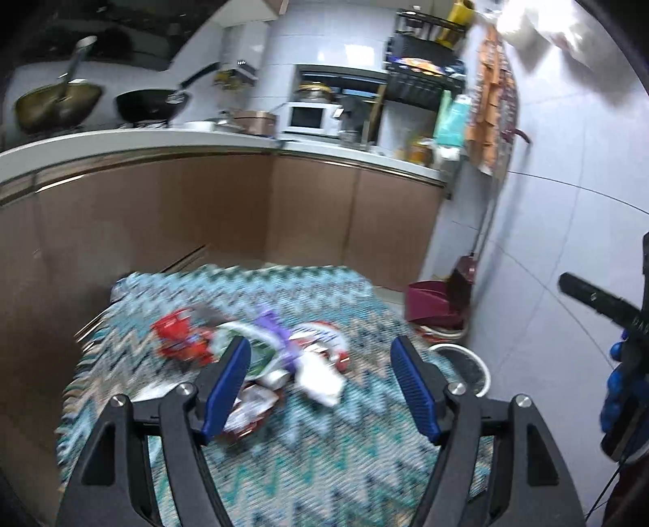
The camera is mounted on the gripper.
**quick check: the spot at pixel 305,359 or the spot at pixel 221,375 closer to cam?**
The spot at pixel 221,375

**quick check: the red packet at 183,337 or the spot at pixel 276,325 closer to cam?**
The red packet at 183,337

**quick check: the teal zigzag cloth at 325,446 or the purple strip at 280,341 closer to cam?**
The teal zigzag cloth

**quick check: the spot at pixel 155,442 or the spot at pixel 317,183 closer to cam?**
The spot at pixel 155,442

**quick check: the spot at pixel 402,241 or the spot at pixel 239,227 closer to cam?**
The spot at pixel 239,227

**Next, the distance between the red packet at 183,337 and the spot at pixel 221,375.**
Approximately 261 mm

